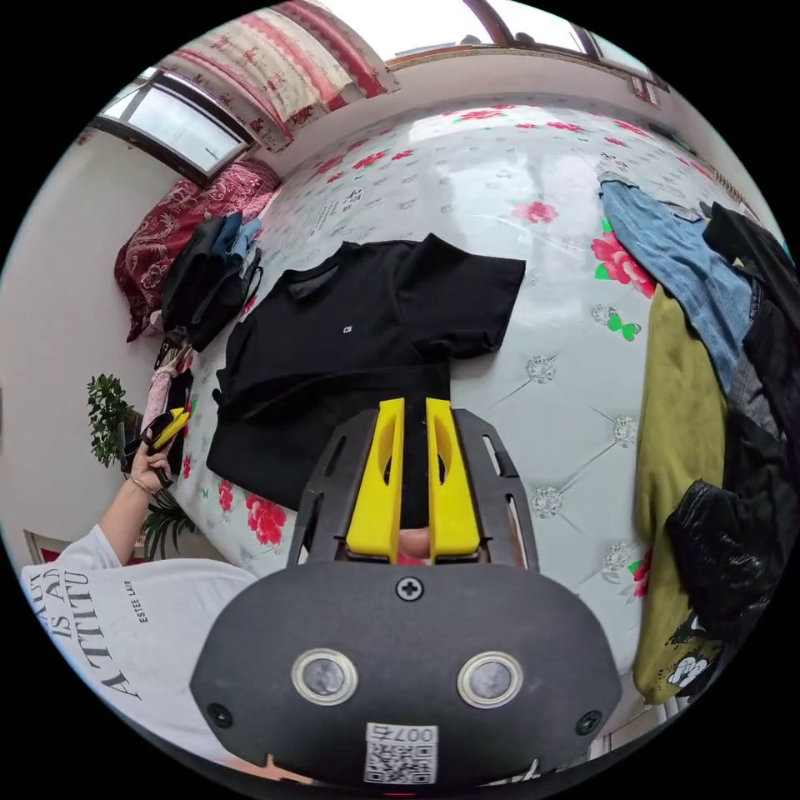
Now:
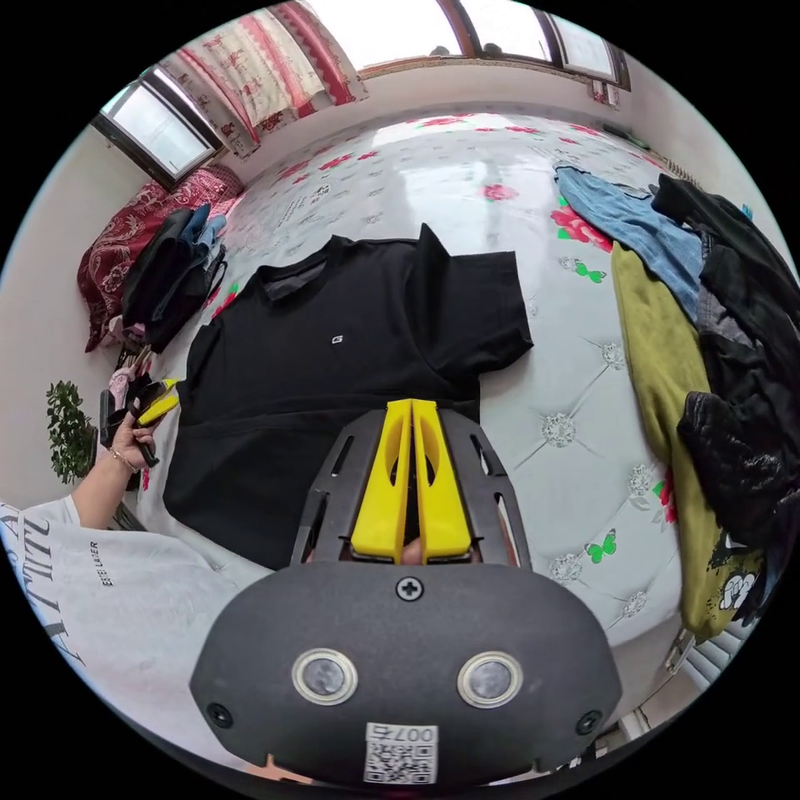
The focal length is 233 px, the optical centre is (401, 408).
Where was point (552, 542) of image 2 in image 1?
hidden
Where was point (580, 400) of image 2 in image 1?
[575, 476]
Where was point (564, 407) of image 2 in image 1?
[557, 482]
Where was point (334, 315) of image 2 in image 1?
[358, 354]
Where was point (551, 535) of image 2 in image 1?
hidden
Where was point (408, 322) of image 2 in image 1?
[423, 376]
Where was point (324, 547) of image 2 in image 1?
on the gripper
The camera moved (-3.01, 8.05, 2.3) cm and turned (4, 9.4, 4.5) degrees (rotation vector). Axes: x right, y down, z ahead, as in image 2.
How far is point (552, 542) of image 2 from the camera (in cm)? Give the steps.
Same point in image 1: hidden, so can't triangulate
Depth by eye ≈ 17.2 cm
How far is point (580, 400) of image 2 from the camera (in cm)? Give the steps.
Same point in image 1: (575, 476)
Lens distortion: too large to triangulate
Depth by eye ≈ 19.8 cm
